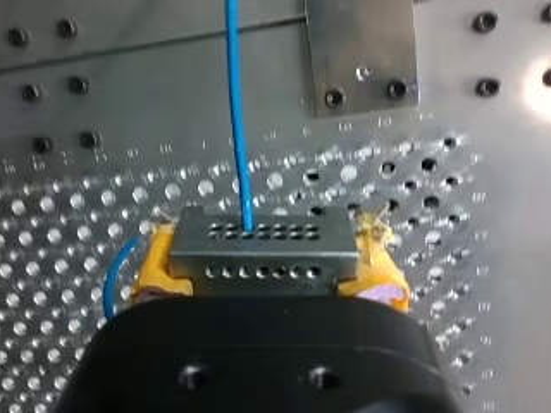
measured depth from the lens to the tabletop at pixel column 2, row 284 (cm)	32.9
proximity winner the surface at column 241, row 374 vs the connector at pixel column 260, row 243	surface at column 241, row 374
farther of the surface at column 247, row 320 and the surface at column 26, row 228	surface at column 26, row 228
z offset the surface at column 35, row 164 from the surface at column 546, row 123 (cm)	5.0
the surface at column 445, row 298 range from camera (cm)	28.3
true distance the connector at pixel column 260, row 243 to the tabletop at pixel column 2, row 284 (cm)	27.4
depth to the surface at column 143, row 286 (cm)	11.7
